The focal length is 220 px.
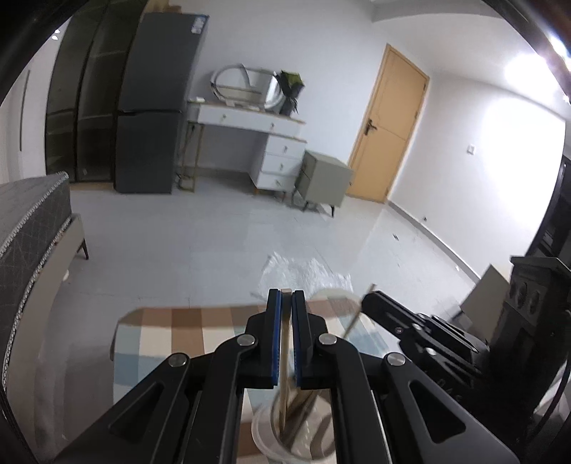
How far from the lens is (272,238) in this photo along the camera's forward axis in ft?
4.637

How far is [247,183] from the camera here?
2093 millimetres

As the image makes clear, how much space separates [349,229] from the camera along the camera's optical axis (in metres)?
1.886

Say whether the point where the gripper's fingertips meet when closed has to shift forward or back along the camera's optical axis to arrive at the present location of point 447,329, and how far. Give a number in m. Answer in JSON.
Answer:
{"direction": "forward", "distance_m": 0.020}

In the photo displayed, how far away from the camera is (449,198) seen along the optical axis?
2.137 m

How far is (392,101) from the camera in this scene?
2.113m

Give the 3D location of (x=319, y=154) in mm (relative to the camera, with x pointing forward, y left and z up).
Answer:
(1915, -319, 834)

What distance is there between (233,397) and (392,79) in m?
3.098

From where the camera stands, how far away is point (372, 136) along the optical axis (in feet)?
7.748

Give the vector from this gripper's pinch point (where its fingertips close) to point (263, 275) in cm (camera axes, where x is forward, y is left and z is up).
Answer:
(96.2, 10.6, -12.4)

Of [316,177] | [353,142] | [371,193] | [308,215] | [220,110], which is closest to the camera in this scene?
[220,110]

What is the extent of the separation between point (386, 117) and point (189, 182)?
95.01 inches

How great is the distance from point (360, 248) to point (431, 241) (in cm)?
151.6

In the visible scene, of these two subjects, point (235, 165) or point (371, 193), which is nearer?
point (235, 165)

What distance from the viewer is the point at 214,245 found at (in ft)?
3.919

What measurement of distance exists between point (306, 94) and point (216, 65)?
92.1 cm

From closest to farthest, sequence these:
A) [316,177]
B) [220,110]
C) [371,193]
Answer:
[220,110]
[316,177]
[371,193]

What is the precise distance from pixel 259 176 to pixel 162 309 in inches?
60.97

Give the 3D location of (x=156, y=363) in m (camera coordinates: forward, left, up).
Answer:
(0.296, 0.225, -0.210)

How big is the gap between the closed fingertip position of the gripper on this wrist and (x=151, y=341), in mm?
348

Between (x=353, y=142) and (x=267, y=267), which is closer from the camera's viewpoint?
(x=267, y=267)

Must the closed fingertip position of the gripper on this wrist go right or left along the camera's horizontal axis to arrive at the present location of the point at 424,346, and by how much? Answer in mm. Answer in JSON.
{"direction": "right", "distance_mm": 90}

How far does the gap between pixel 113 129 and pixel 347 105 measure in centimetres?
227.5

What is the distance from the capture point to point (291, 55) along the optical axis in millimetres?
1523

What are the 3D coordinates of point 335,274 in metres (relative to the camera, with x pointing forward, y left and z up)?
(1.245, -0.294, -0.177)

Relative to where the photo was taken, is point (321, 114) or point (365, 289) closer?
point (365, 289)

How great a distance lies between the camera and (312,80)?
5.721ft
